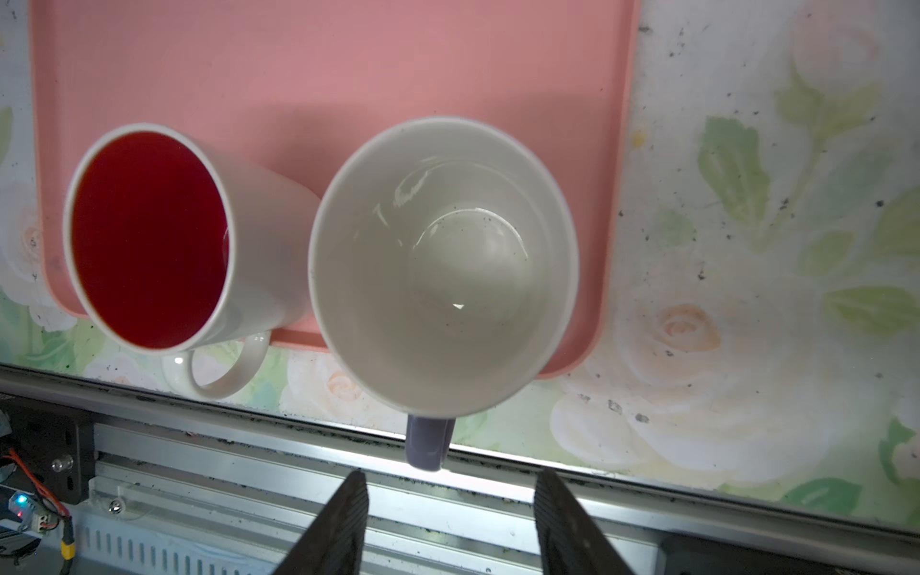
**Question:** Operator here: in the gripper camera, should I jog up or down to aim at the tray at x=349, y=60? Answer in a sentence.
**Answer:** To aim directly at the tray at x=349, y=60, the end effector must shift, in its own camera frame, up.

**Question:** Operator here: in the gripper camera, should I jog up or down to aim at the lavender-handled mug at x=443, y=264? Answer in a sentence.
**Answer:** To aim directly at the lavender-handled mug at x=443, y=264, the end effector must shift, in its own camera frame, up.

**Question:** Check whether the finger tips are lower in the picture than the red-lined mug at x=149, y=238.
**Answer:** Yes.

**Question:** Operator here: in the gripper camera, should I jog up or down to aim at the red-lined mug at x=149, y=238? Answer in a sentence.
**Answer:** To aim directly at the red-lined mug at x=149, y=238, the end effector must shift, in its own camera frame, up.

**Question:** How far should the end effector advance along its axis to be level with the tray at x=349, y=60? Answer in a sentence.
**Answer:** The remaining forward travel before the fingers are even with the tray at x=349, y=60 is 17 cm.

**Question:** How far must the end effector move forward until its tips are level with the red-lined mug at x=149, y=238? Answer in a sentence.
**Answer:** Projected onto the approach axis, the distance from the fingertips to the red-lined mug at x=149, y=238 comes to 9 cm.

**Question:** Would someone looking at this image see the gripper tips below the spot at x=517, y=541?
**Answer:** No.

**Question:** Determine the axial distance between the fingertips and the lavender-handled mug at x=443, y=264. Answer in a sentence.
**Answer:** In the pointing direction, the distance still to close between the jaws and the lavender-handled mug at x=443, y=264 is 11 cm.

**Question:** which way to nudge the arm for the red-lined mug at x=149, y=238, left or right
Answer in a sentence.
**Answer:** Aligning the TCP with the red-lined mug at x=149, y=238 requires a shift to the left.

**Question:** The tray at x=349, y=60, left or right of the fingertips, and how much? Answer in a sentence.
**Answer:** Compared with the fingertips, the tray at x=349, y=60 sits off to the side by 6 cm left.

